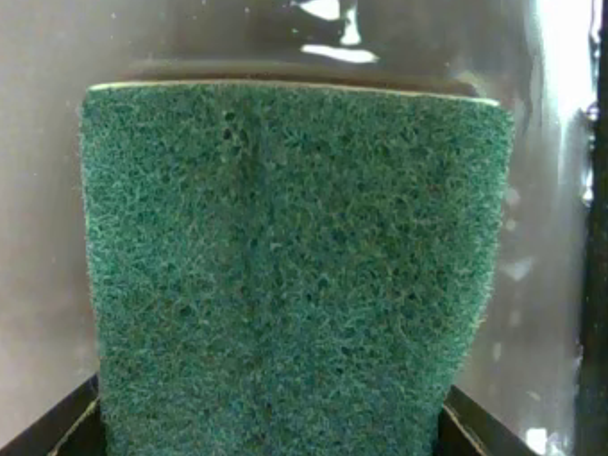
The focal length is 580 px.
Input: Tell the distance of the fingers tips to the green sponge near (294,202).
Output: About 0.039 metres
